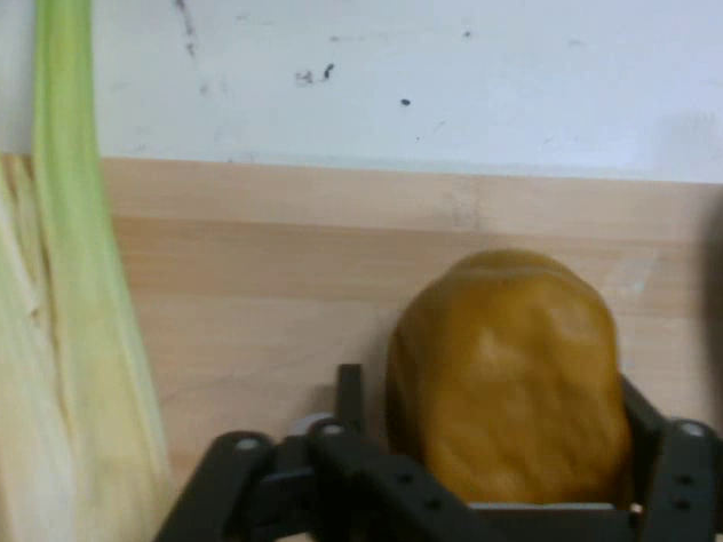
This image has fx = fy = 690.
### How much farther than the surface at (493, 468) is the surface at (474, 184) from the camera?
8.8 centimeters.

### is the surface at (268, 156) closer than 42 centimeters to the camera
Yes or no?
Yes.

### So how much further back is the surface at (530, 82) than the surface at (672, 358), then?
3.3 centimeters.

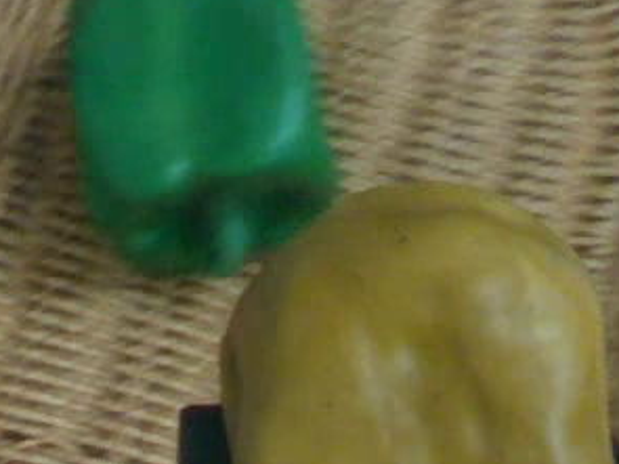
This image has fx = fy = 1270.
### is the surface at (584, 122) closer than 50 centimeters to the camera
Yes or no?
Yes.

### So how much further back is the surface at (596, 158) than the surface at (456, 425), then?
20.4 centimeters.

